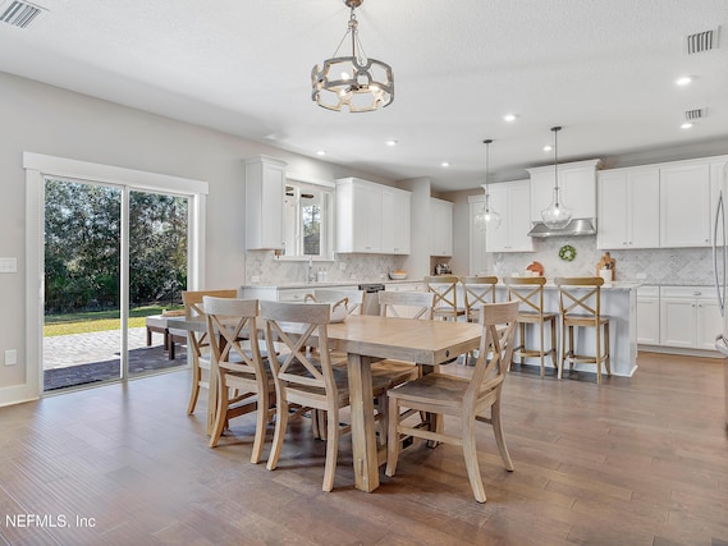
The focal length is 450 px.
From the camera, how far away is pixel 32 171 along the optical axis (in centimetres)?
383

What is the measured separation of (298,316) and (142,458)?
1355 millimetres

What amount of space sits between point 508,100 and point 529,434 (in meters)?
3.06

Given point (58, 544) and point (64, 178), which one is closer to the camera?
point (58, 544)

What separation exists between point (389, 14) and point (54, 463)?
335cm

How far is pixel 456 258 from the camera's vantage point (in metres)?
9.05

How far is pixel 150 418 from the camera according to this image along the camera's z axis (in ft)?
10.8

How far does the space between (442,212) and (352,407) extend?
22.4 ft

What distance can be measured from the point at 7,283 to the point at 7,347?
53 centimetres

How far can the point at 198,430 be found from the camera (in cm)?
306

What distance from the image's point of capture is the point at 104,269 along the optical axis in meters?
4.38

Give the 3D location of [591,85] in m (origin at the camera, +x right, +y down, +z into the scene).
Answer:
(2.00, -1.65, 3.95)

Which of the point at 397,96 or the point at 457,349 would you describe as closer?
the point at 457,349

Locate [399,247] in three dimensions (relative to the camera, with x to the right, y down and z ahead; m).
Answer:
(0.62, -0.44, 7.76)

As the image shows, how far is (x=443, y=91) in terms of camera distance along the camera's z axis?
4111 millimetres

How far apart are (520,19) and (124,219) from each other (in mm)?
3936

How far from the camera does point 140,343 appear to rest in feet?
15.4

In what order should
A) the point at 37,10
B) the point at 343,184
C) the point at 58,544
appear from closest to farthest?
1. the point at 58,544
2. the point at 37,10
3. the point at 343,184

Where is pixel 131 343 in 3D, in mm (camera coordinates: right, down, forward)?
(-2390, 722, 4601)

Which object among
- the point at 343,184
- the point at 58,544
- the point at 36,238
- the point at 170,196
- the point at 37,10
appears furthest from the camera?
the point at 343,184

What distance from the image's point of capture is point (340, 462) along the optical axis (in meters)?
2.57

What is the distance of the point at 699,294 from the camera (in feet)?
17.9

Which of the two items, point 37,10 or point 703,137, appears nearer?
point 37,10
